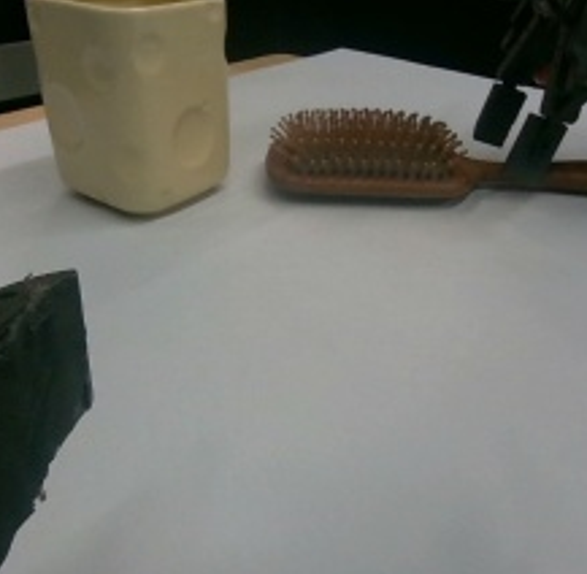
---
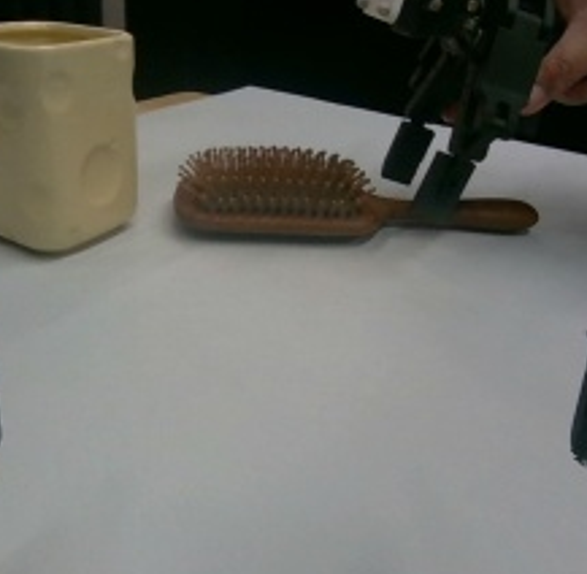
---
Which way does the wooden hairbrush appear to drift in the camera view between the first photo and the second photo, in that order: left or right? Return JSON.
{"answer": "left"}
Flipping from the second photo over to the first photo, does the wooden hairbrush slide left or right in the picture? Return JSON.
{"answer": "right"}
